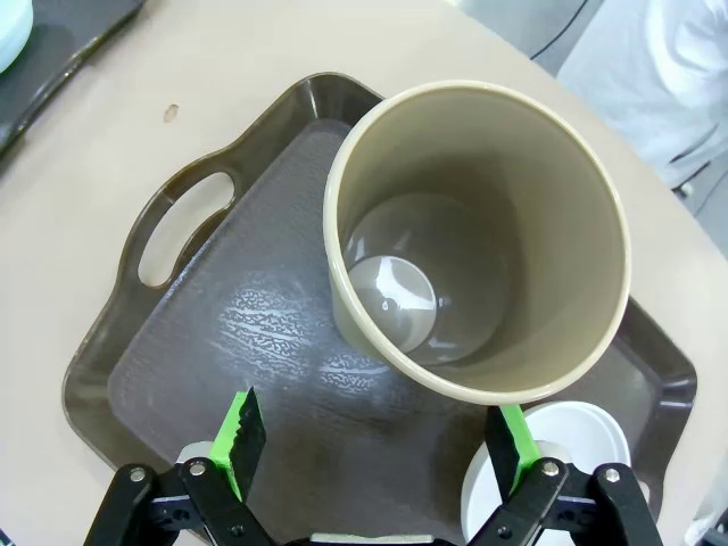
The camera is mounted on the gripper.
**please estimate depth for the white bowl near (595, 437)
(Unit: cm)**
21.8

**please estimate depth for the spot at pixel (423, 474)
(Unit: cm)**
23.9

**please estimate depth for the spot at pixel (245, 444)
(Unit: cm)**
11.3

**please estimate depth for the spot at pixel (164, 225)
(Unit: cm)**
24.8

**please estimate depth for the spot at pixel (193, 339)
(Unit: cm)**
23.5

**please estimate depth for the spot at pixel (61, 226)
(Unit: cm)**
23.8

